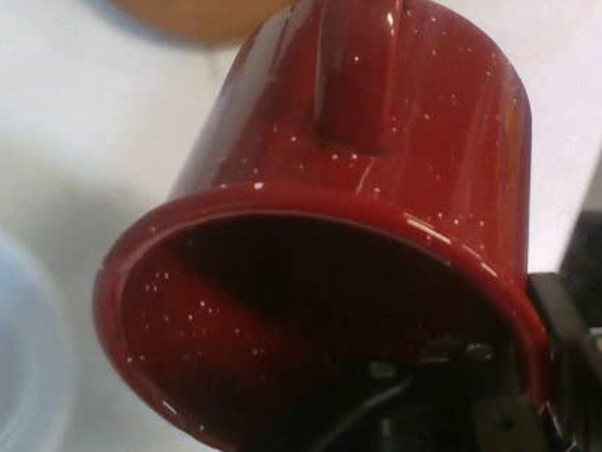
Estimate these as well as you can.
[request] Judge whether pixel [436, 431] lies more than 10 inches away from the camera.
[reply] no
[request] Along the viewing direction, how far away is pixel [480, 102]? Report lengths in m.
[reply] 0.169 metres
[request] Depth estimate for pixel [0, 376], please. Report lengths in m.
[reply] 0.421 metres
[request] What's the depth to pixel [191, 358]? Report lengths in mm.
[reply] 198 millimetres
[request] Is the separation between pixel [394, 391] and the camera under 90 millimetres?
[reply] no
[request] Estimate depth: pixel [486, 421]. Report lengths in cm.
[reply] 11.0 centimetres
